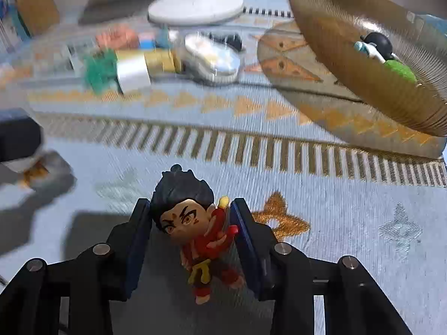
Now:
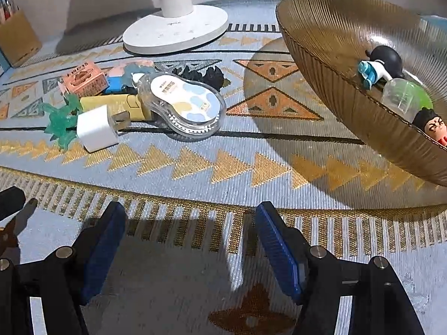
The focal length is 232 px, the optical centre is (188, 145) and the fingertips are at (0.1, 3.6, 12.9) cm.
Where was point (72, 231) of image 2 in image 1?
[109, 155]
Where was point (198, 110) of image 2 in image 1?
[223, 62]
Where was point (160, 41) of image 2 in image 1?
[184, 15]
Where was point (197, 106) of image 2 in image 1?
[223, 59]
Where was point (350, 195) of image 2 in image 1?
[346, 135]
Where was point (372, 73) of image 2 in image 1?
[365, 52]
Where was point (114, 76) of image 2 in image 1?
[144, 38]
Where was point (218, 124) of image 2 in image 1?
[238, 77]
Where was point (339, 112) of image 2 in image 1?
[339, 73]
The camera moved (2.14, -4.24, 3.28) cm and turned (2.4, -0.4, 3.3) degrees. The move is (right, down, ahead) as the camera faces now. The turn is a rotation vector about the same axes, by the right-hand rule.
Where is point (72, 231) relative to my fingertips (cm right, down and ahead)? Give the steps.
In image 1: (109, 155)
Lens distortion: too large to triangulate
Depth ≈ 14.2 cm
Right of the camera ≈ -8.3 cm
Down from the camera ≈ 6.2 cm
From the fingertips = (right, down, depth) − fingertips = (-8.3, 6.2, 14.2) − (0.1, 3.6, 12.9) = (-8.4, 2.6, 1.3) cm
Would closing now pinch that exact spot? no
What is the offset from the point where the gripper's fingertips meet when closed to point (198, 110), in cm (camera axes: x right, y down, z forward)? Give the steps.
In image 1: (223, 62)
Lens distortion: too large to triangulate
Depth ≈ 16.6 cm
Right of the camera = (x − centre x) × depth ÷ focal length = (198 − 188) × 16.6 ÷ 232 = 0.7 cm
Down from the camera = (y − centre y) × depth ÷ focal length = (110 − 145) × 16.6 ÷ 232 = -2.5 cm
From the fingertips = (right, down, depth) − fingertips = (0.7, -2.5, 16.6) − (0.1, 3.6, 12.9) = (0.6, -6.1, 3.7) cm
Would closing now pinch that exact spot? no
